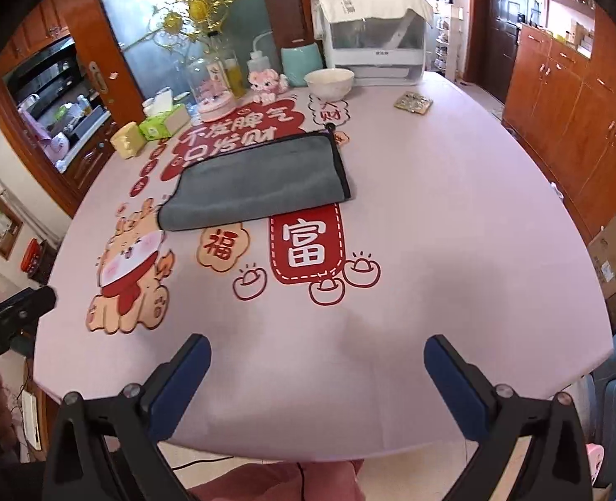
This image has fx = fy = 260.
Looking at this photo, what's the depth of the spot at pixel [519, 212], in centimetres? Depth: 28.9 cm.
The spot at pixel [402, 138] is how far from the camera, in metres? Maybe 0.409 m.
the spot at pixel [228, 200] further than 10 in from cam Yes.
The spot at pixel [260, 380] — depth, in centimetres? The spot at pixel [260, 380] sits about 23.5 cm away.
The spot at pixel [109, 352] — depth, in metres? The depth is 0.273 m.
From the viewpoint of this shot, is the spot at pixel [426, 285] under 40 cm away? Yes.
